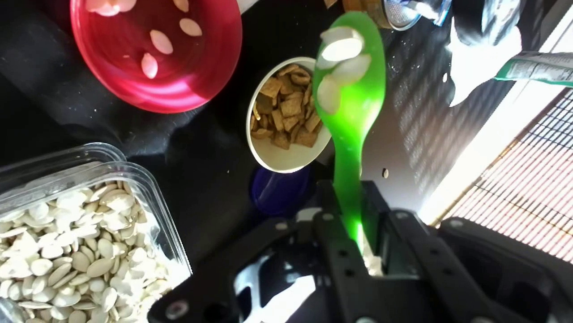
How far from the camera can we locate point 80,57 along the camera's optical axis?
248mm

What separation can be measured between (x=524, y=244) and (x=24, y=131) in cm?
30.9

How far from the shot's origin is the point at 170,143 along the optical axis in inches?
12.54

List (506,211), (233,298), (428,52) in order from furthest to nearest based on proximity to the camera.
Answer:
(506,211)
(428,52)
(233,298)

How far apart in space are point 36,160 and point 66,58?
0.267 ft

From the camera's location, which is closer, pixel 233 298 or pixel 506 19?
pixel 233 298

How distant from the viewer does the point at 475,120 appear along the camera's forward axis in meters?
0.754

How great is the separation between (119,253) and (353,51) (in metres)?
0.251

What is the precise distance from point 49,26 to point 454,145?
734 millimetres

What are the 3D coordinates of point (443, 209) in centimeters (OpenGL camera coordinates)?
(59.3, -17.4, -126.2)

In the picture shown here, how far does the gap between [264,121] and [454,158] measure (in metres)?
0.587

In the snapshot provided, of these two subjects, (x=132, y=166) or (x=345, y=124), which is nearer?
(x=345, y=124)

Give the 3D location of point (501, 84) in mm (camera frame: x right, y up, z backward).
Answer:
(498, 185, -770)

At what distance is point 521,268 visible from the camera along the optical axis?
0.324ft

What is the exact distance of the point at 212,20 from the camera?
285 mm

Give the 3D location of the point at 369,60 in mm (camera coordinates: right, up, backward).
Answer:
(37, 46, -148)

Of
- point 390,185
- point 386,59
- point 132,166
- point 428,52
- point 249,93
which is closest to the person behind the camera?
point 132,166

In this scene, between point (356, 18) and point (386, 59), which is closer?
point (356, 18)

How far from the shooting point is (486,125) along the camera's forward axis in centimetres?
80.9

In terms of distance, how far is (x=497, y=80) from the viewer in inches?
29.40

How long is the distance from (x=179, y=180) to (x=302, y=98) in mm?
153

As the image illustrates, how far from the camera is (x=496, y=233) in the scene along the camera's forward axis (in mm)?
114

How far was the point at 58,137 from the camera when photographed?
0.258 m
